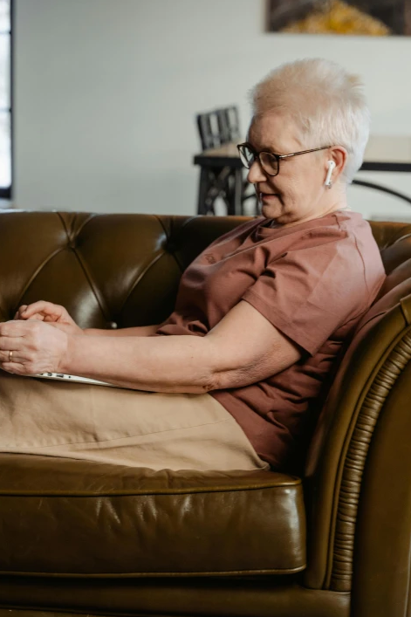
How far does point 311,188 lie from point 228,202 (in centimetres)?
263

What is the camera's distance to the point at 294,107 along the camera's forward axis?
1.54 meters

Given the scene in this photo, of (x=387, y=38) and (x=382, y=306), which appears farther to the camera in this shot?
(x=387, y=38)

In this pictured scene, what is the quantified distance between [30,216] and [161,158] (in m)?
4.23

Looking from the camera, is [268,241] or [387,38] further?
[387,38]

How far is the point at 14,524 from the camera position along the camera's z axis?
129 cm

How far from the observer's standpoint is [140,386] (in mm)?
1443

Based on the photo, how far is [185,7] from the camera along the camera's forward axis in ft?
19.4

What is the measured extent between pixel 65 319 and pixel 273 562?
72 centimetres

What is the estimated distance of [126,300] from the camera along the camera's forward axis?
6.31 ft

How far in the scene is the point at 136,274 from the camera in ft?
6.30

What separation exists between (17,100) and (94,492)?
537cm

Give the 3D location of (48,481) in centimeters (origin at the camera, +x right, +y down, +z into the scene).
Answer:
(-24, 27, 133)

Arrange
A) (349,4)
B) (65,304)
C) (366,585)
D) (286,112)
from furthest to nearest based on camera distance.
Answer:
(349,4) → (65,304) → (286,112) → (366,585)

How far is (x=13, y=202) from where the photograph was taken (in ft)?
20.9

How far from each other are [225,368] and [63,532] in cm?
37

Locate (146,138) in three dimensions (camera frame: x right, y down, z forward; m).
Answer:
(-0.43, -1.23, 6.13)

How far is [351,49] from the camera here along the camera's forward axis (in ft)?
19.2

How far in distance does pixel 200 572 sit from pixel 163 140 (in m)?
5.11

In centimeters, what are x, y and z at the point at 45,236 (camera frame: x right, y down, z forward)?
(-37, -17, 197)

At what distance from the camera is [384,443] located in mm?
1250

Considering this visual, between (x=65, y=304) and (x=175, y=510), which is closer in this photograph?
(x=175, y=510)

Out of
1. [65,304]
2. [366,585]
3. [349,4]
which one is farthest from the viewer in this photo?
[349,4]
